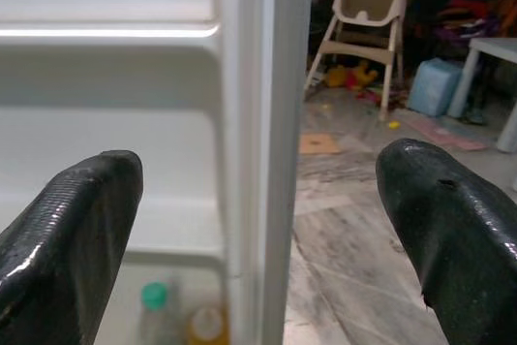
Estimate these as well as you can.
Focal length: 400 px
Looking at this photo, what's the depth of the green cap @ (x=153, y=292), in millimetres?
447

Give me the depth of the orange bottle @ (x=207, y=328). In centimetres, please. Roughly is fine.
47

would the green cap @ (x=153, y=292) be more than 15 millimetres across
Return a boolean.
true

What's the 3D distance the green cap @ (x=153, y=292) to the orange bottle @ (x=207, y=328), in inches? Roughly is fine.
3

